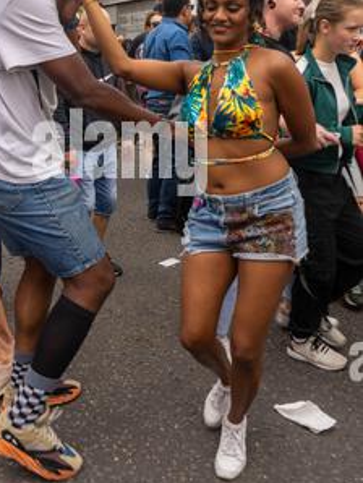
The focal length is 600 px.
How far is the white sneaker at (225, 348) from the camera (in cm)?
270.9
